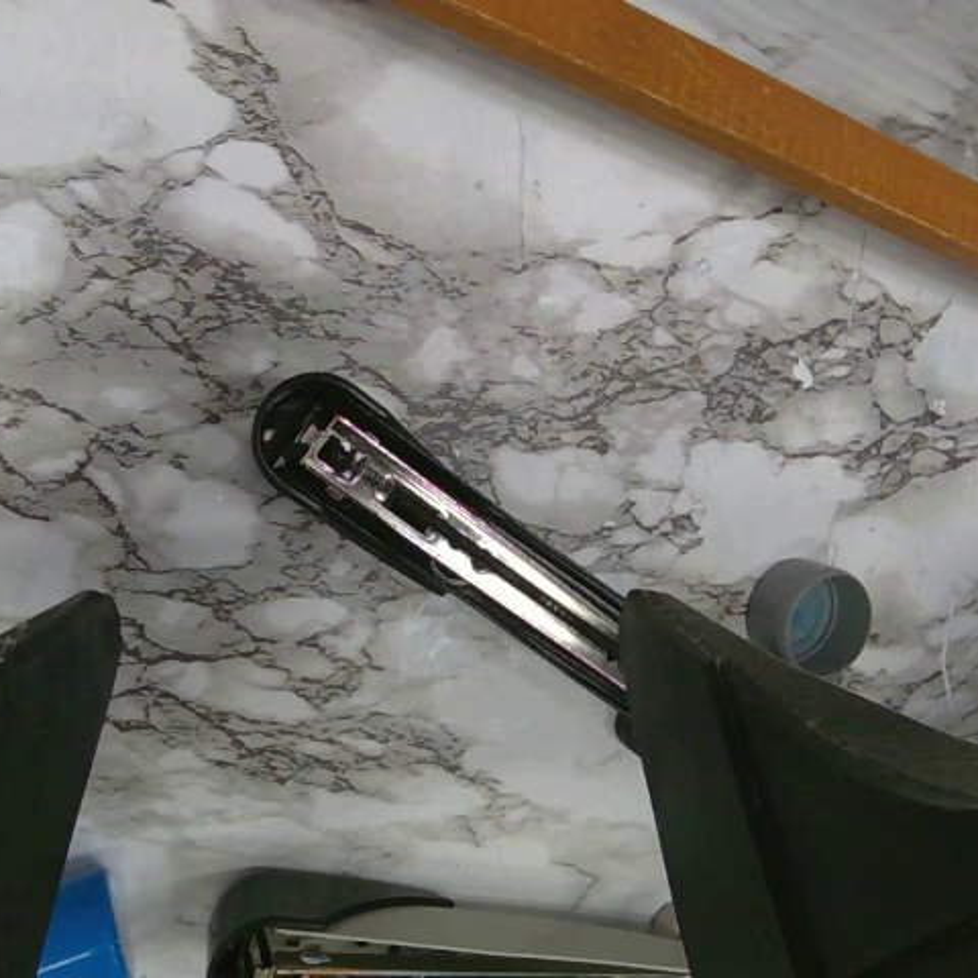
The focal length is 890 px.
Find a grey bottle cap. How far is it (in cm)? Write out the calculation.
Pixel: (805, 620)
Endpoints: (755, 585), (865, 640)
Apparent size = √((865 - 755)² + (640 - 585)²) = 123 px
Physical size ≈ 3.6 cm
Depth = focal length · physical size / apparent size = 890 · 3.6 / 123 = 26.0 cm
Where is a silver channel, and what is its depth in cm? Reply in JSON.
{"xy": [379, 473], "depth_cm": 20.0}
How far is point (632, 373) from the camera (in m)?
0.235
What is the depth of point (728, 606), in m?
0.258
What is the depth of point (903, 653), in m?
0.284
